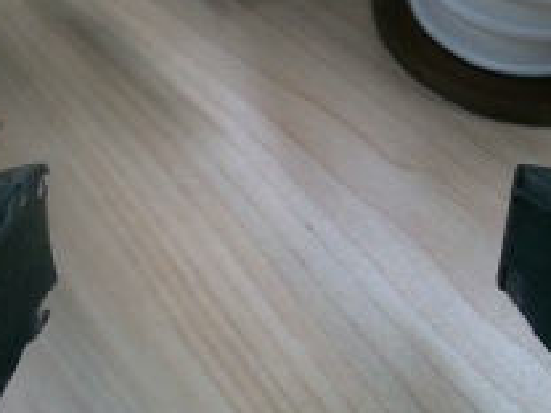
**Work out whether the spot at pixel (528, 64) or the spot at pixel (403, 80) is the more distant one.**
spot at pixel (403, 80)

**I want to know how far the spot at pixel (154, 303) is from the camera. Answer in cm. Just the number.**
17.2

**What depth would a depth sensor at the camera report for the spot at pixel (287, 1), in cm? Just the number.**
21.0

**distance camera the spot at pixel (133, 401)
Answer in cm. Just the number.**
16.2

**How far does the camera sit from the spot at pixel (462, 255), in cm? Just the number.**
16.5

